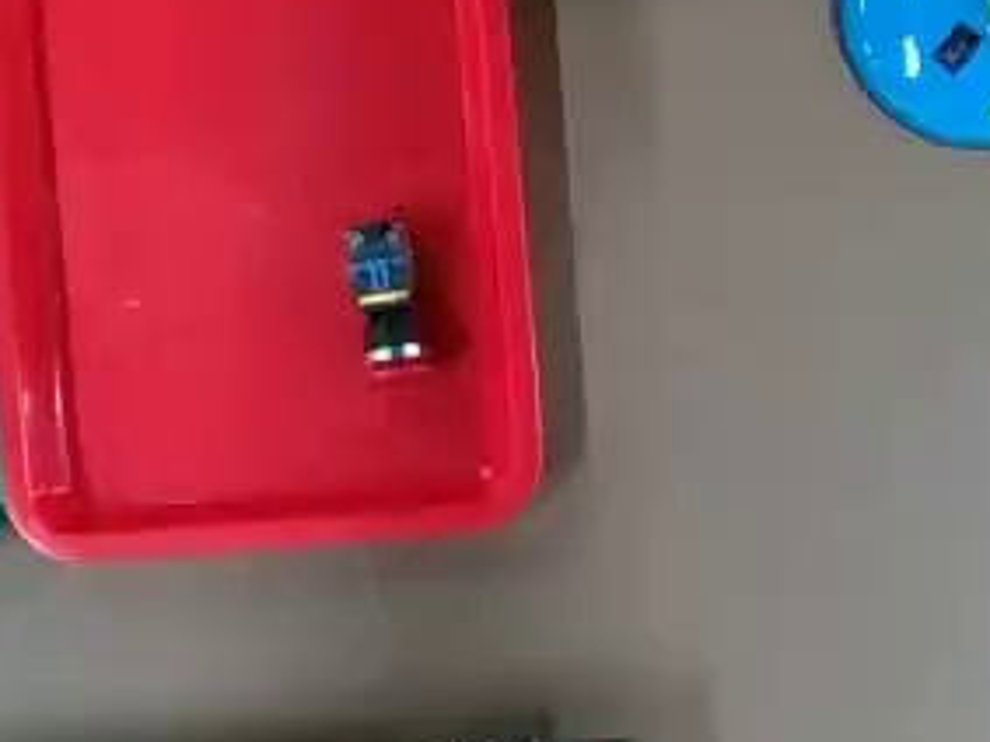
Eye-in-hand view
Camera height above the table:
68.1 cm.
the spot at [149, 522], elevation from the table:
1.6 cm.
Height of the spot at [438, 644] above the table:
0.0 cm.
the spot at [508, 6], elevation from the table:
3.1 cm.
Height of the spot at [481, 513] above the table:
3.2 cm.
